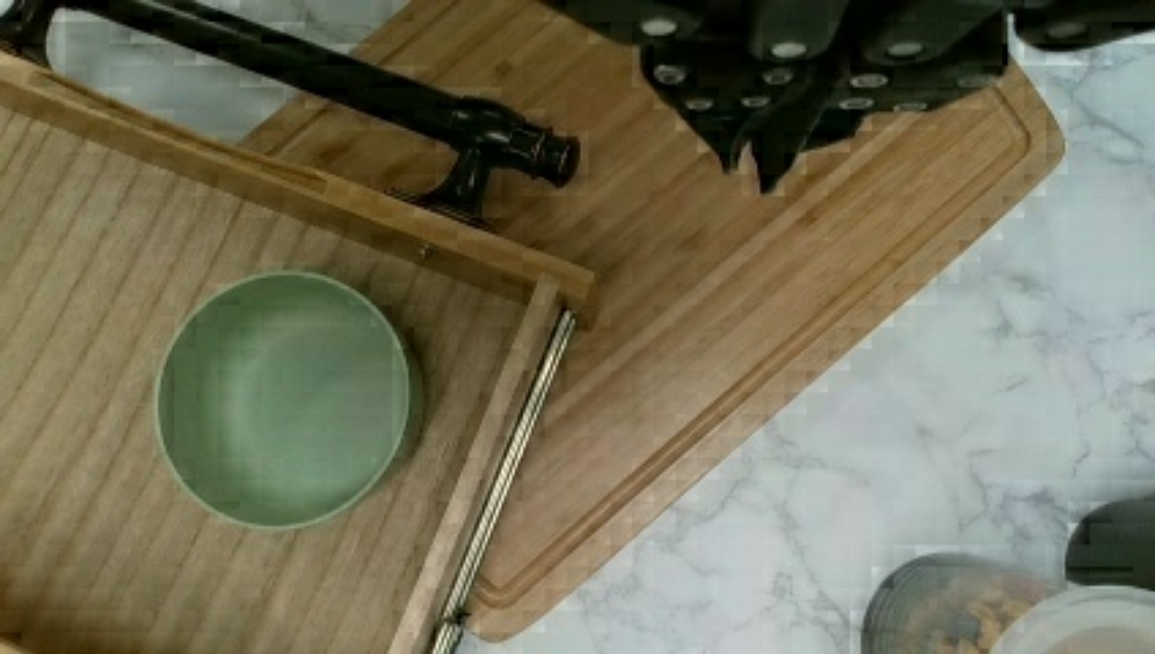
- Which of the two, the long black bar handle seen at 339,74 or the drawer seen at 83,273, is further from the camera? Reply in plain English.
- The drawer, it's more distant.
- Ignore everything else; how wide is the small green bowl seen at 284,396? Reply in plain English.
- I'd estimate 4.8 inches.
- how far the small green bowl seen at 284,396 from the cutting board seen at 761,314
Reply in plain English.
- Roughly 9.7 inches in a straight line.
